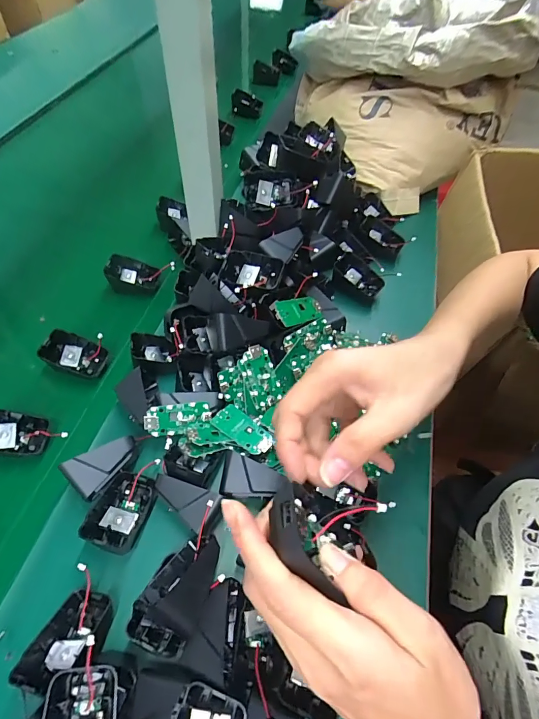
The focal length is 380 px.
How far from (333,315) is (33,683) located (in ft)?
1.386

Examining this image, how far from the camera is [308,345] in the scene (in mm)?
432

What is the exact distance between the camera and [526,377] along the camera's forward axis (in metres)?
0.422

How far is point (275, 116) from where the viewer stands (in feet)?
2.885

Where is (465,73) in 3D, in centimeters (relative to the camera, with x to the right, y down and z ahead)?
(30.3, -44.2, 61.7)

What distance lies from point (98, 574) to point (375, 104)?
774 mm

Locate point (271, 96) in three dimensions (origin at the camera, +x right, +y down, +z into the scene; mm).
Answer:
(2, -694, 1037)

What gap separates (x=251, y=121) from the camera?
2.888 feet

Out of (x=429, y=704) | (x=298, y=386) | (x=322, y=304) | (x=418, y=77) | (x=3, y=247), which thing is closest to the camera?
(x=429, y=704)

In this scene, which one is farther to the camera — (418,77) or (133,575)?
(418,77)

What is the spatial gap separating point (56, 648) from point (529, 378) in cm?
51.1

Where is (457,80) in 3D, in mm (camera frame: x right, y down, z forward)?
(294, -436, 621)

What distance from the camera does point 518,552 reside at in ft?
0.804

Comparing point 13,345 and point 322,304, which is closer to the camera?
point 322,304

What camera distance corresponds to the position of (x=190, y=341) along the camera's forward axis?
17.07 inches

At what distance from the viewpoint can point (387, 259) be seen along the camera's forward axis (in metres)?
0.580

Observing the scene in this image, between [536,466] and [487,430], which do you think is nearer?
[536,466]

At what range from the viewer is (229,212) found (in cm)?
48.5

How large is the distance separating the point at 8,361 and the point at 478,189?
3.132 feet

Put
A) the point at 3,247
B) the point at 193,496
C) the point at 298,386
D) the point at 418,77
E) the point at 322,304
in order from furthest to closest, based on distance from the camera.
the point at 3,247
the point at 418,77
the point at 322,304
the point at 193,496
the point at 298,386

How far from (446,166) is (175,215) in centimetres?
46.3

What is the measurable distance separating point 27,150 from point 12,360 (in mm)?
447

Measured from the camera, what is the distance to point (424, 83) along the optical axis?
2.033 feet
